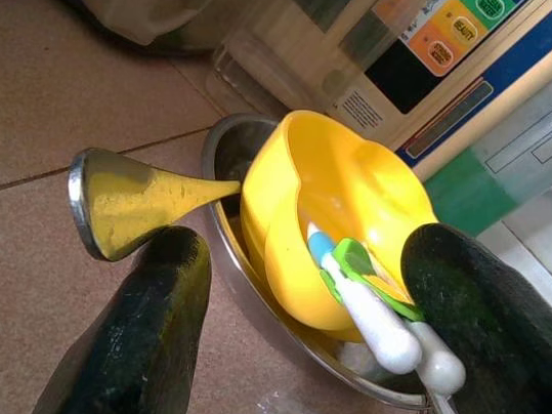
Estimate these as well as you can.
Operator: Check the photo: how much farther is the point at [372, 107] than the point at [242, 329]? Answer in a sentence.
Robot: The depth of the point at [372, 107] exceeds that of the point at [242, 329] by 0.154 metres.
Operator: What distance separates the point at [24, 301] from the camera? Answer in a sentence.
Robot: The distance between the lens and the point at [24, 301] is 0.118 metres.
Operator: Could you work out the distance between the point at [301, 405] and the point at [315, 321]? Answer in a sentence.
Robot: Measured in 3D, the distance from the point at [301, 405] to the point at [315, 321] is 0.032 metres.
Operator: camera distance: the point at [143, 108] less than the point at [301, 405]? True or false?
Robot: false
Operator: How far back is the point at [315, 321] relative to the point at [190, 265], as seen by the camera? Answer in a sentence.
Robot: The point at [315, 321] is more remote from the camera than the point at [190, 265] by 0.053 metres.
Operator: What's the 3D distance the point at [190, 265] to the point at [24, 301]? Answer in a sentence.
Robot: distance from the point at [190, 265] to the point at [24, 301] is roughly 0.067 metres
